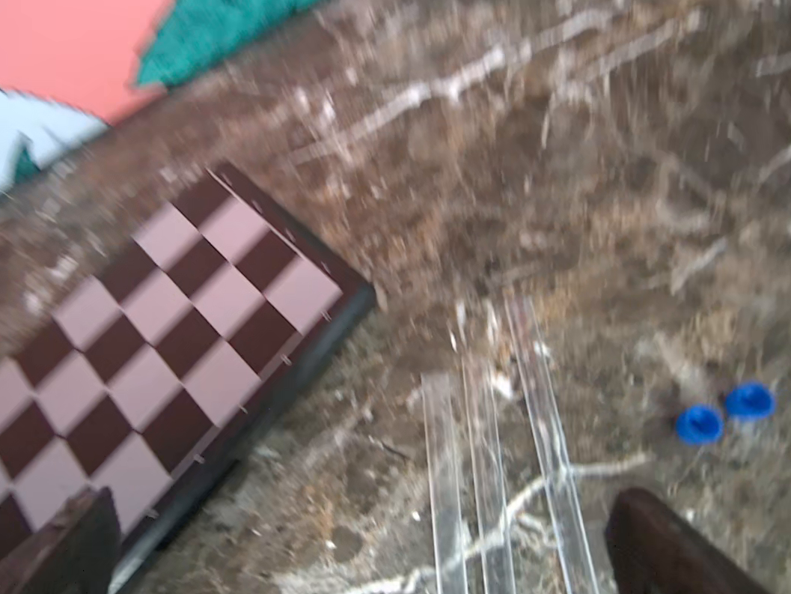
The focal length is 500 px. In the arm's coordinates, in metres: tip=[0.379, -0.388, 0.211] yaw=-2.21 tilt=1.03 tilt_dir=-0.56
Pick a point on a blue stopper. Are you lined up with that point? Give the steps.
Blue stopper: at (699, 422)
Where the gripper would land if lowered straight down: (405, 540)
Error right in the image ≈ 0.151 m
Error up in the image ≈ 0.047 m
Image right, in the arm's axes = (cos(yaw), sin(yaw)) = (cos(-2.21), sin(-2.21)) = (-0.597, -0.803)
Image up, in the arm's axes = (-sin(yaw), cos(yaw)) = (0.803, -0.597)
Move = error right · image right + error up · image up = 0.151 · (-0.597, -0.803) + 0.047 · (0.803, -0.597) = (-0.052, -0.149) m
New position = tip + move = (0.379, -0.388) + (-0.052, -0.149) = (0.327, -0.537) m
Distance to move = √((-0.052)² + (-0.149)²) = 0.158 m
Lined up (within 0.02 m)? 0.158 ≥ 0.02, so no
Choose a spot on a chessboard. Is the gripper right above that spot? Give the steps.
Chessboard: at (180, 347)
Where the gripper would land if lowered straight down: (405, 540)
Error right in the image ≈ -0.123 m
Error up in the image ≈ 0.090 m
Image right, in the arm's axes = (cos(yaw), sin(yaw)) = (cos(-2.21), sin(-2.21)) = (-0.597, -0.803)
Image up, in the arm's axes = (-sin(yaw), cos(yaw)) = (0.803, -0.597)
Move = error right · image right + error up · image up = -0.123 · (-0.597, -0.803) + 0.090 · (0.803, -0.597) = (0.146, 0.045) m
New position = tip + move = (0.379, -0.388) + (0.146, 0.045) = (0.525, -0.343) m
Distance to move = √(0.146² + 0.045²) = 0.153 m
Lined up (within 0.02 m)? 0.153 ≥ 0.02, so no
